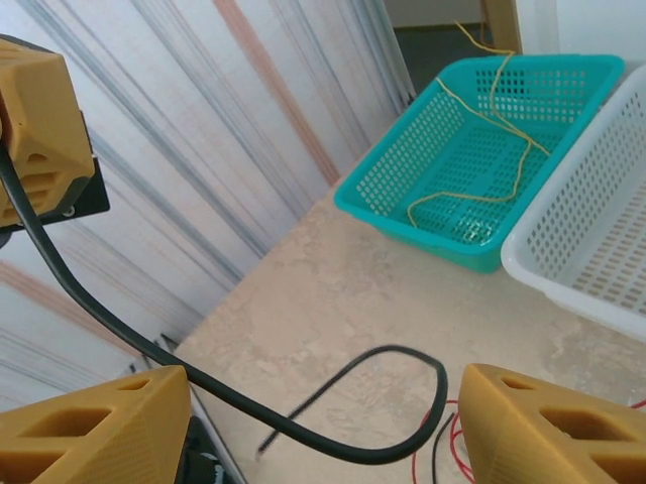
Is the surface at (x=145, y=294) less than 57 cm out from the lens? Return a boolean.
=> False
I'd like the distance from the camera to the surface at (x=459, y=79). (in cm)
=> ~67.2 cm
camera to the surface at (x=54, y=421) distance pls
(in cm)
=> ~7.1 cm
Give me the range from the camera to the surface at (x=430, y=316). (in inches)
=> ~20.5 in
